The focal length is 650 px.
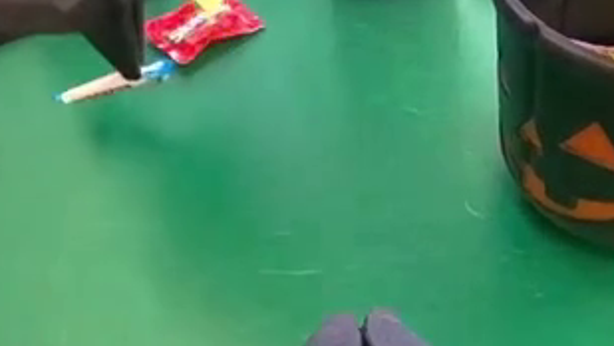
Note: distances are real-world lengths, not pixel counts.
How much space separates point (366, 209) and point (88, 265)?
17.5 centimetres

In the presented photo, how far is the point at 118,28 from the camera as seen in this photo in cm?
39.6

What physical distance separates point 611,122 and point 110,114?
35.6cm

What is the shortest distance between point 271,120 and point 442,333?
204 mm

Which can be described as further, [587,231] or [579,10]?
[579,10]

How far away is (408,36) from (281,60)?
10.0cm

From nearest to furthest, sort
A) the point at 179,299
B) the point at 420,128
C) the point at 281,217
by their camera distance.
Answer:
the point at 179,299
the point at 281,217
the point at 420,128

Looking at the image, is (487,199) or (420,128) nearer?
(487,199)

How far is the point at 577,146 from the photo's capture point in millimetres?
293

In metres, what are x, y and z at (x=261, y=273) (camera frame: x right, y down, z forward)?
(-0.027, 0.059, 0.373)

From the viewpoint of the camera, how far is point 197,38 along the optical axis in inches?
20.85

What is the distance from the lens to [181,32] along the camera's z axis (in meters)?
0.54

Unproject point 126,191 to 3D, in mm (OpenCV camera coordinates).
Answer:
(-122, 13, 435)

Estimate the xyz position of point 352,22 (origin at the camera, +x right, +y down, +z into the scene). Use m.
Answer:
(0.036, -0.120, 0.532)

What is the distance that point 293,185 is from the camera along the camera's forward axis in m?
0.42

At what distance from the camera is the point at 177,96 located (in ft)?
1.63

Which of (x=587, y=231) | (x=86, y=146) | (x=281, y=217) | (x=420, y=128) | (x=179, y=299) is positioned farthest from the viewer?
(x=86, y=146)

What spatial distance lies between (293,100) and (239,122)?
42 millimetres

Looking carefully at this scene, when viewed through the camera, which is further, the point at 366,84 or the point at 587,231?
the point at 366,84

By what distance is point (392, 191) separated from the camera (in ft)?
1.32

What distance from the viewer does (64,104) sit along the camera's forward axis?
511 millimetres

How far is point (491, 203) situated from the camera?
0.39m

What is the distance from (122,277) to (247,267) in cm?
7.7
